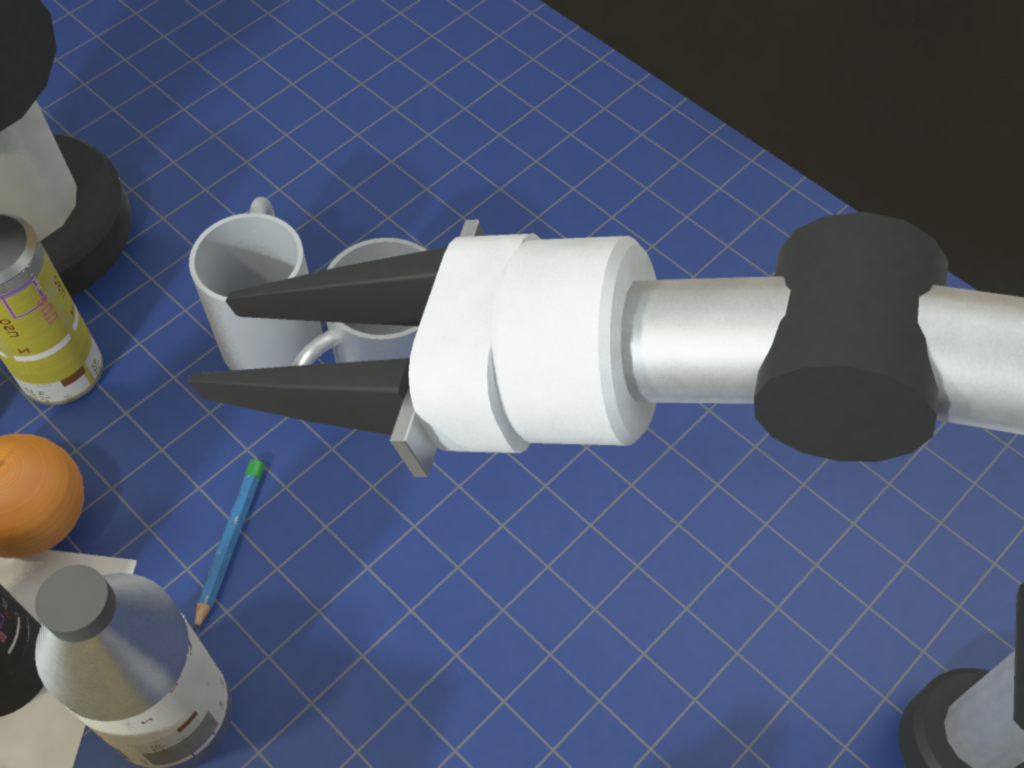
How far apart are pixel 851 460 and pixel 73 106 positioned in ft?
2.333

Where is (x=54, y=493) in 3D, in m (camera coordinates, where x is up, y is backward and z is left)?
(-0.062, -0.645, 0.257)

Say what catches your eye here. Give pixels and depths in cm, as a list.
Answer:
- bottle (130, 667): 50.9 cm
- can (41, 322): 66.5 cm

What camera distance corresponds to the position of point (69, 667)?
1.646 feet

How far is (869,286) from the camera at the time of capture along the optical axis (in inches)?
13.46

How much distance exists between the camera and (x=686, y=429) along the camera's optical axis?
731 millimetres

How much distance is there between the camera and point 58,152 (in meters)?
0.753

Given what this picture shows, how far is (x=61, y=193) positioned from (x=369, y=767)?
1.385ft

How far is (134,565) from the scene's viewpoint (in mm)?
678

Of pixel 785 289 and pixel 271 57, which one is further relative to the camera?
pixel 271 57

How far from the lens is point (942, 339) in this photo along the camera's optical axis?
1.108 ft

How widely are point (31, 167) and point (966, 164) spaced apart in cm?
144.3

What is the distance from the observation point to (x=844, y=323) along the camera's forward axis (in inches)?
13.22

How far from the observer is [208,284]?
71.7cm

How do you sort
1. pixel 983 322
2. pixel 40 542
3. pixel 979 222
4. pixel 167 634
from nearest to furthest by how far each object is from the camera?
pixel 983 322 → pixel 167 634 → pixel 40 542 → pixel 979 222

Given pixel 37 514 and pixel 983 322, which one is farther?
pixel 37 514

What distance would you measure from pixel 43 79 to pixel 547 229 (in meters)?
0.339

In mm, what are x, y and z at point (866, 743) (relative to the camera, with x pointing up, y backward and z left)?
(-197, -629, -194)
